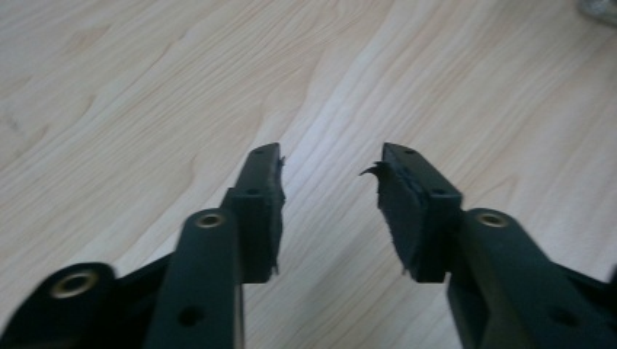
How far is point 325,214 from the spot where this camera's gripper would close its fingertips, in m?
0.047

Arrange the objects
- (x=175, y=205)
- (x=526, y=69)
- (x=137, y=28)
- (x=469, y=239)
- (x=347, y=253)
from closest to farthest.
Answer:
1. (x=469, y=239)
2. (x=347, y=253)
3. (x=175, y=205)
4. (x=526, y=69)
5. (x=137, y=28)

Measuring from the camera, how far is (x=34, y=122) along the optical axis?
0.671 ft

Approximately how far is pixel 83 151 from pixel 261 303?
143 millimetres

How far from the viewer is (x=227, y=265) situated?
0.202 feet

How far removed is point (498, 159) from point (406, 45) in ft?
0.315

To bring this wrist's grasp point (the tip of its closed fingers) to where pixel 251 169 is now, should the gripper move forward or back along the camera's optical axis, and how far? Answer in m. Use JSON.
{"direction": "back", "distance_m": 0.017}

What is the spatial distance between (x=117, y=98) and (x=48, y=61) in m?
0.080

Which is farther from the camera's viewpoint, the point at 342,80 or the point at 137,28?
the point at 137,28

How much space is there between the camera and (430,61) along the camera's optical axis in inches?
7.79

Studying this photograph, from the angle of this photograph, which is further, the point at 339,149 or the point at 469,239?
the point at 339,149

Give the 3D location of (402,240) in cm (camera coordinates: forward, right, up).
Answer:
(9.0, 2.7, -1.9)

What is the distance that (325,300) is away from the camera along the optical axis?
0.136m

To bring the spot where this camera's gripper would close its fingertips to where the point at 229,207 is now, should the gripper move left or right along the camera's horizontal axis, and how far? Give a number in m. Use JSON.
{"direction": "left", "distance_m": 0.030}

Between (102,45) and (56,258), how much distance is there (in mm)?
165

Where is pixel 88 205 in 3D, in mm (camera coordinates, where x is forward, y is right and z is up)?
(169, -119, -17)

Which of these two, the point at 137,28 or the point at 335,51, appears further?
the point at 137,28

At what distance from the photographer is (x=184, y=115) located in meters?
0.195

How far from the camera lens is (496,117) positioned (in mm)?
173

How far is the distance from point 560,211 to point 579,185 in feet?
0.061

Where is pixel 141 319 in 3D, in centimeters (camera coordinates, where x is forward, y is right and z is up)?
(6.3, -3.3, -2.9)

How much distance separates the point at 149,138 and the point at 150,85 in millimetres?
47

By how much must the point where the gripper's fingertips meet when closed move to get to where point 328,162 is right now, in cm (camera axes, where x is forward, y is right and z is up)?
(5.8, 0.1, 0.9)

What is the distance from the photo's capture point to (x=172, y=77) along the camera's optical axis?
0.700ft

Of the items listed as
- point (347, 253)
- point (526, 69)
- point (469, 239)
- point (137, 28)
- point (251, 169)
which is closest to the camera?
point (469, 239)

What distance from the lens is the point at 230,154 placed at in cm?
17.7

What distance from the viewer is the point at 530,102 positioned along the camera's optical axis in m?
0.175
